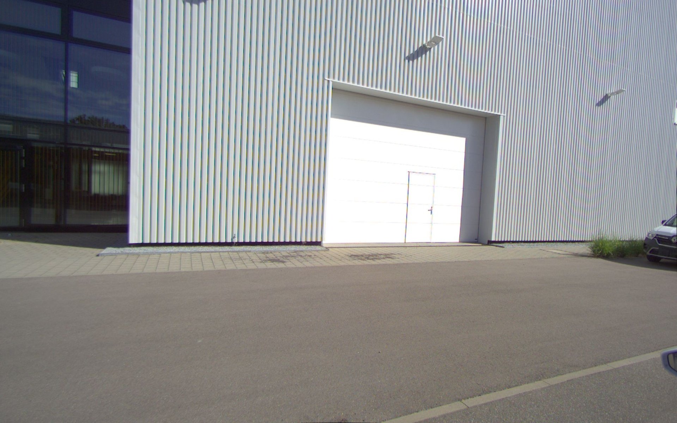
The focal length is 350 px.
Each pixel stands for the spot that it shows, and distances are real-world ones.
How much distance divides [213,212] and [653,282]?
32.7 feet

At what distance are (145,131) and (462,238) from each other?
10386mm

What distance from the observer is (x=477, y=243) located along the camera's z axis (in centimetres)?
1181

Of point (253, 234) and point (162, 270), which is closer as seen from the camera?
point (162, 270)

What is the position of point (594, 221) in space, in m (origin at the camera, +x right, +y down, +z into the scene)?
(10.82, 0.33, 14.85)

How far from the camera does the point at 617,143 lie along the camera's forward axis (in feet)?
49.6

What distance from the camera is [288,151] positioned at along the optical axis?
29.6 feet

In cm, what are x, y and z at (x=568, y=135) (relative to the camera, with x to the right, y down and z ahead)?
(898, -300, 1371)

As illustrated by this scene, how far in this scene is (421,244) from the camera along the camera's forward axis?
426 inches

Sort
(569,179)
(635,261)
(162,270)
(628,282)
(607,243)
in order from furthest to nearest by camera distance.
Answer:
1. (569,179)
2. (607,243)
3. (635,261)
4. (628,282)
5. (162,270)

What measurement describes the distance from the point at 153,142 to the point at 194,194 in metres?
1.39

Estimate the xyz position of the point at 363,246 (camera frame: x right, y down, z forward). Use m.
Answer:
(0.61, 0.87, 9.74)

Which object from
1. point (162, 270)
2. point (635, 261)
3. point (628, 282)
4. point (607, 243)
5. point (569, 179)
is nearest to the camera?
point (162, 270)

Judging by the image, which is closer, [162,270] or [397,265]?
[162,270]

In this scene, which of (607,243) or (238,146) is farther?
(607,243)

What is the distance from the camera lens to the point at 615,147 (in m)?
15.0

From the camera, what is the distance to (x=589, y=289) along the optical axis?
666 cm

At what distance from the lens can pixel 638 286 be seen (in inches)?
275

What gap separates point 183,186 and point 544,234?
12.9 m

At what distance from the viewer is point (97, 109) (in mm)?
10345

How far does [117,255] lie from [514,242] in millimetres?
11864

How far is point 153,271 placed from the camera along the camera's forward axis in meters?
5.83

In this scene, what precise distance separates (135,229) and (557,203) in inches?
569
